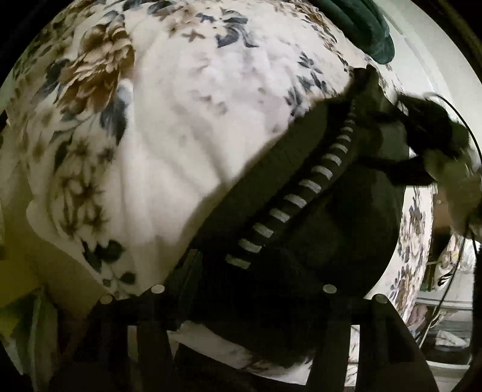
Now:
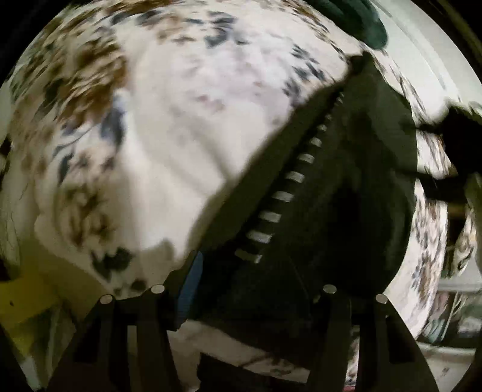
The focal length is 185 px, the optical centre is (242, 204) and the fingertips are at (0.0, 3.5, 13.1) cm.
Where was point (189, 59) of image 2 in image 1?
[197, 57]
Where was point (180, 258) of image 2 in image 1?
[172, 255]
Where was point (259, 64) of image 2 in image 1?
[265, 70]
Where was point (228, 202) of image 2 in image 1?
[221, 205]
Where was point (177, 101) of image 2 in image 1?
[181, 99]
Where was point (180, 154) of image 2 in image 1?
[180, 153]
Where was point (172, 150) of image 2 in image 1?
[172, 148]
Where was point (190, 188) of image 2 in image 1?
[187, 187]
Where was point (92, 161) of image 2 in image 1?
[89, 150]
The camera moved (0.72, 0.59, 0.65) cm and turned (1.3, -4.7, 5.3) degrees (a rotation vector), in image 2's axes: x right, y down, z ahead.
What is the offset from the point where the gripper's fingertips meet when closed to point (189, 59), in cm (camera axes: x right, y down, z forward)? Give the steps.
Same point in image 1: (197, 57)
Lens distortion: large, but it mostly cancels out here
Corrected for the turn = (197, 57) rotated by (-1.3, 4.7, -5.3) degrees = (201, 70)
Parallax in x = 201 - 189 = 12 px
Pixels from centre = 201 - 242 = -41 px
Depth = (focal length * move right - pixels from centre * move ahead) / parallax = (185 * 0.72 - (-41) * 0.65) / 12 = (133.2 - (-26.65)) / 12 = 159.85 / 12 = 13.3 cm
Right of the camera ~ -5.2 cm
Down from the camera ~ -14.0 cm
Offset = (right, down, depth) - fingertips = (-5.2, -14.0, 13.3) - (0.0, 3.5, 13.1) = (-5.2, -17.5, 0.2) cm
Is that point where the fingertips would close? no
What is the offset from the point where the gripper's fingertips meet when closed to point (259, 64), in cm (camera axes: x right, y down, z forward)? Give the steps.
Same point in image 1: (265, 70)
Lens distortion: too large to triangulate
Depth ~ 16.0 cm
Right of the camera ~ 1.9 cm
Down from the camera ~ -15.3 cm
Offset = (right, down, depth) - fingertips = (1.9, -15.3, 16.0) - (0.0, 3.5, 13.1) = (1.9, -18.8, 2.9) cm
Is that point where the fingertips would close? no
